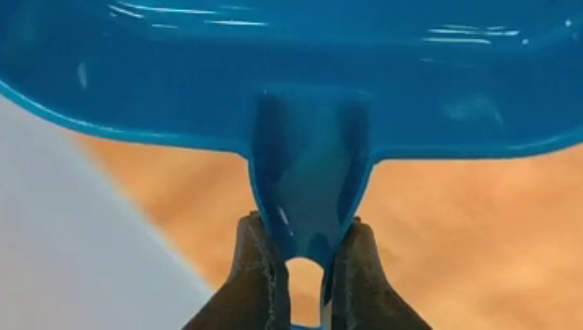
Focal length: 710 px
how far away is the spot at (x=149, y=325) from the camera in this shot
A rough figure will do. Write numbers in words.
four hundred sixty-five millimetres
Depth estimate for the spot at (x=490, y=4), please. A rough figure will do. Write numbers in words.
one hundred sixteen millimetres
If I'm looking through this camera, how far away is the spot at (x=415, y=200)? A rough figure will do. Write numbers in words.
three hundred forty-one millimetres
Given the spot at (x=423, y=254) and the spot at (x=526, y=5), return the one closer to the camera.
the spot at (x=526, y=5)
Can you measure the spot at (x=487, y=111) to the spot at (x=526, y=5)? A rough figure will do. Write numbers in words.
twenty millimetres
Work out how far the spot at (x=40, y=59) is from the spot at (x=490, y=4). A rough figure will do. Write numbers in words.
seventy-four millimetres
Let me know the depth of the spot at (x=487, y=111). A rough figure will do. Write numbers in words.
one hundred eleven millimetres
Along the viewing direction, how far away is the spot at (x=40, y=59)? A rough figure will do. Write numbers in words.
one hundred fourteen millimetres
